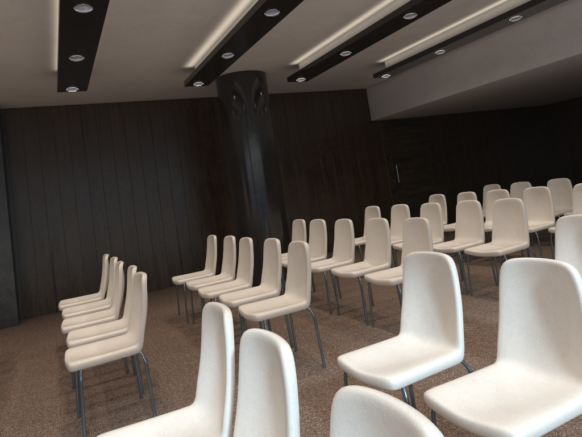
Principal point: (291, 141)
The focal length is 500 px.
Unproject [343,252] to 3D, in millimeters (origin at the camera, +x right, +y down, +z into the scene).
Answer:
(584, 1237, 5536)

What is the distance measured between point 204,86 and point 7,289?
407 centimetres

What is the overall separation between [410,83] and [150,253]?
5481 millimetres

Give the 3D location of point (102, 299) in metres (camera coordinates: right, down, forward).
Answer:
(-2.00, 1.68, 5.29)

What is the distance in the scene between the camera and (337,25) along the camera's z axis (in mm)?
5952

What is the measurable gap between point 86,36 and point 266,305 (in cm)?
281

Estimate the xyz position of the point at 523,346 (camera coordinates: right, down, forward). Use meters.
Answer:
(0.95, 0.84, 2.04)

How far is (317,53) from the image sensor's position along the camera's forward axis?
22.9ft

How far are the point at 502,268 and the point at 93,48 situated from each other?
13.5 ft

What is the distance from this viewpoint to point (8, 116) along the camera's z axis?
24.9 ft

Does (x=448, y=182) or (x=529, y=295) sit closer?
(x=529, y=295)

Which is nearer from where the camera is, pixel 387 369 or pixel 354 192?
pixel 387 369

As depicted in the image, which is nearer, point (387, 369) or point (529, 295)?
point (529, 295)

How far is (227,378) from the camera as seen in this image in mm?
1810

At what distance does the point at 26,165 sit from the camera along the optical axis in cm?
760

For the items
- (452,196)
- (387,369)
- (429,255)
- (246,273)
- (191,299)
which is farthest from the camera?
(452,196)

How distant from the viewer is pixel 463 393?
1.88 metres

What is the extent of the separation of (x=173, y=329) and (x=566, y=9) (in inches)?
243

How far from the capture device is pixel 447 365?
2.22 metres

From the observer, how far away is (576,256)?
10.2 feet

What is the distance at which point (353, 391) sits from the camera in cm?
103

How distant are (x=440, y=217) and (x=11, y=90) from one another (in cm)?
578

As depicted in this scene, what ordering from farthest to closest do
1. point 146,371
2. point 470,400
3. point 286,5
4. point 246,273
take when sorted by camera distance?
point 246,273 > point 286,5 > point 146,371 > point 470,400
